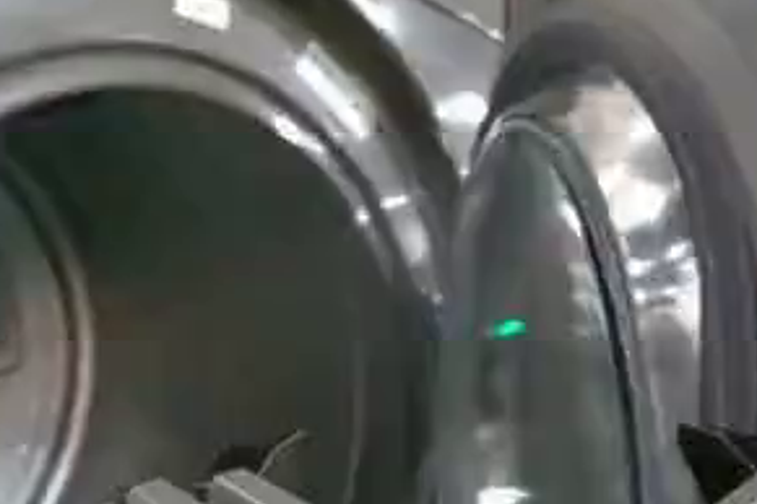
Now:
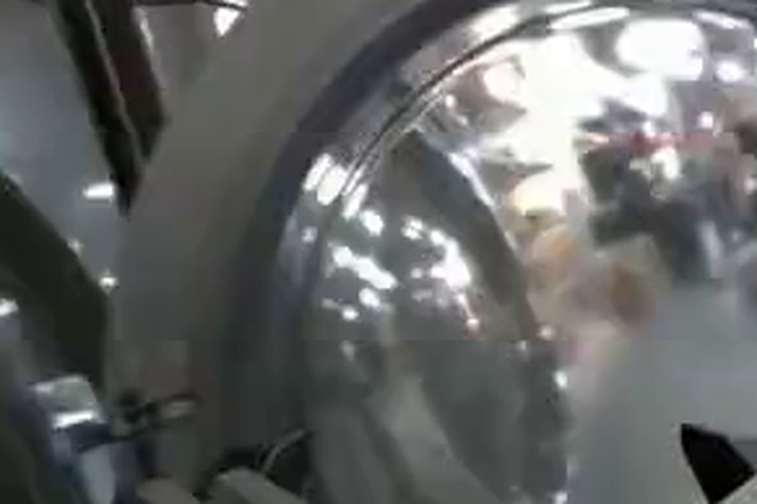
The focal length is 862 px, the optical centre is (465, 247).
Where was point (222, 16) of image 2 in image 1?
hidden
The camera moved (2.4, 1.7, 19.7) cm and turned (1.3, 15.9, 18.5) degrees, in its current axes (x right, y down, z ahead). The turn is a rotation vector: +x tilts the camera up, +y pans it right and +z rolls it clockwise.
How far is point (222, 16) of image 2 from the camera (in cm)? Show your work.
In image 1: hidden, so can't triangulate
Estimated depth: about 63.6 cm
